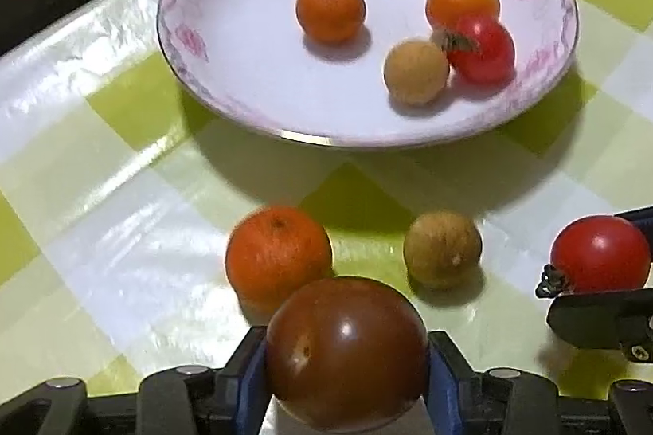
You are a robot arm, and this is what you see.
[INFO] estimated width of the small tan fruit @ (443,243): 2.6 cm
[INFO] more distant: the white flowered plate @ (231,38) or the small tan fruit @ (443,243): The white flowered plate
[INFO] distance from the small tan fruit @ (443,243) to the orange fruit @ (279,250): 5.2 cm
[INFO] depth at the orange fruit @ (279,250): 18.0 cm
